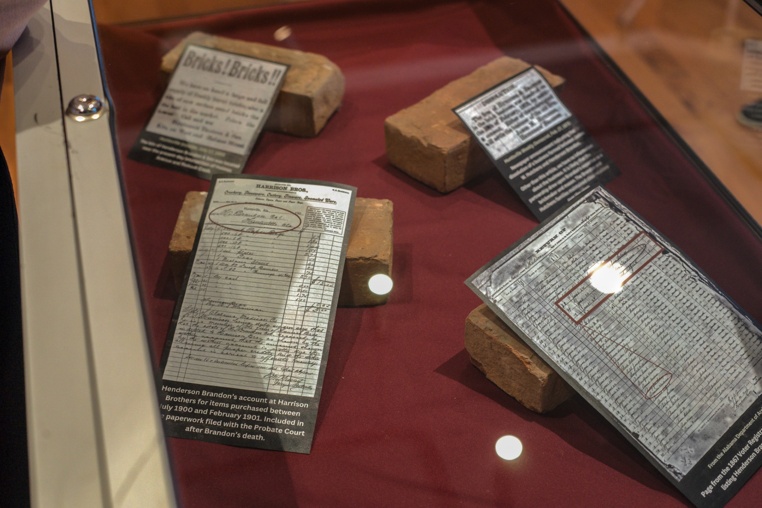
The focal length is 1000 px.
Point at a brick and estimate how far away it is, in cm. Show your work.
Pixel: (358, 247)
Edges: (172, 235), (391, 253)
Span in pixels = √((391 − 172)² + (253 − 235)²) = 220 px
Actual span ≈ 20.8 cm
Distance = focal length × actual span ÷ span in pixels = 1000 × 20.8 ÷ 220 = 94.5 cm
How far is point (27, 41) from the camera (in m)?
0.816
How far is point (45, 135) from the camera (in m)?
0.715
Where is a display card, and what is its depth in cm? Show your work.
Pixel: (257, 314)
Edges: (223, 442), (289, 179)
Span in pixels = √((289 − 223)² + (442 − 179)²) = 271 px
Actual span ≈ 23.4 cm
Distance = focal length × actual span ÷ span in pixels = 1000 × 23.4 ÷ 271 = 86.3 cm
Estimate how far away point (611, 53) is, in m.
1.198
